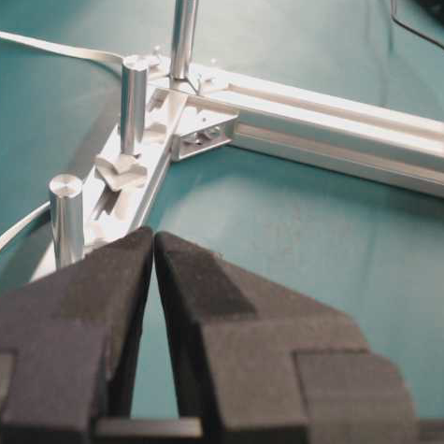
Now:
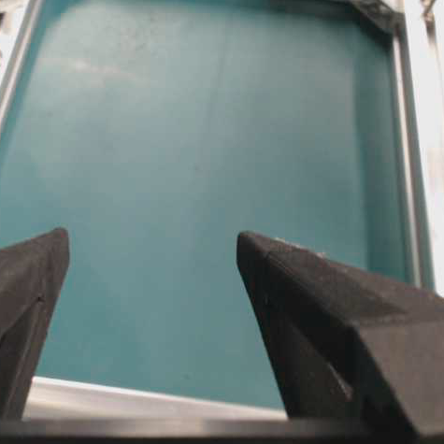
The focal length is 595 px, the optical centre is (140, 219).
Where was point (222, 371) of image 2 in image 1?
out of view
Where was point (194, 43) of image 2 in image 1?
[353, 256]
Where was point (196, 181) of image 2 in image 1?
out of view
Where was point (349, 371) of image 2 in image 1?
on the gripper
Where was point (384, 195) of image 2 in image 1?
out of view
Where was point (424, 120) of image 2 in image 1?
out of view
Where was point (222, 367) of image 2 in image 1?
out of view
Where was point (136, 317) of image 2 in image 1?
out of view
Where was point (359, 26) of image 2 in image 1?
out of view
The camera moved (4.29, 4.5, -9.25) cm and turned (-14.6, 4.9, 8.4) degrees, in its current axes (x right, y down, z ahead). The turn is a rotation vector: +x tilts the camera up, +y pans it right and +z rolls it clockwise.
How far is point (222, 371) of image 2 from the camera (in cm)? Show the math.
In image 1: out of view, so can't triangulate
Estimated depth: about 29.5 cm
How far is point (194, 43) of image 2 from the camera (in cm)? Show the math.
In image 1: (353, 256)
Lens distortion: small
With the camera's turn undone = (353, 256) rotated by (14.6, -4.9, -8.4) degrees = (293, 76)
Shift in x = 293 - 194 = 99 px
Pixels from centre = 293 - 140 = 153 px
Depth = (focal length * move right - pixels from centre * move ahead) / shift = (595 * 4.29 - 153 * (-9.25)) / 99 = (2552.55 - (-1415.25)) / 99 = 3967.8 / 99 = 40.1 cm
